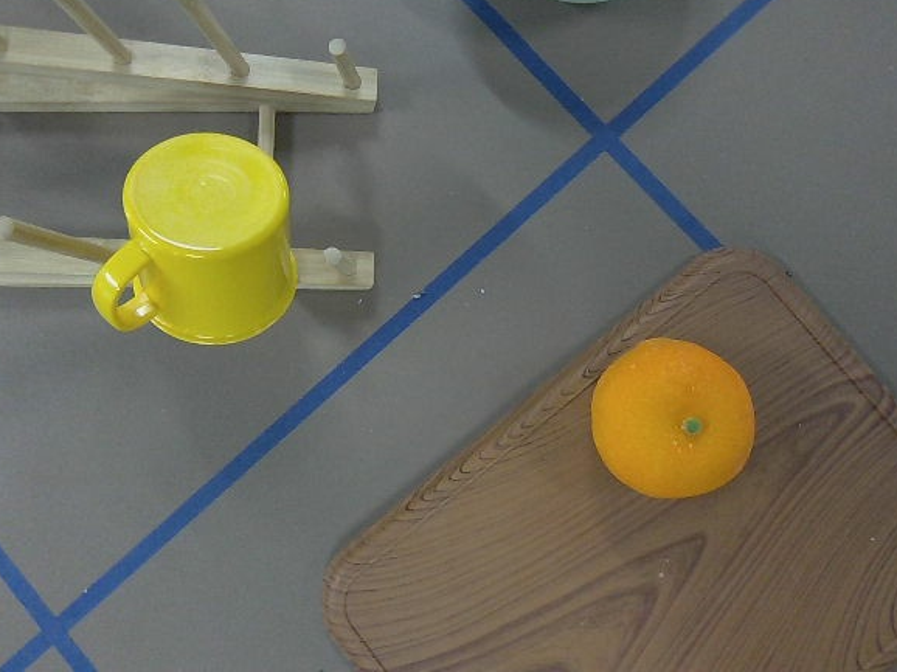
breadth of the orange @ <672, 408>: 7.0 centimetres.
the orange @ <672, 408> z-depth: 31.6 centimetres.
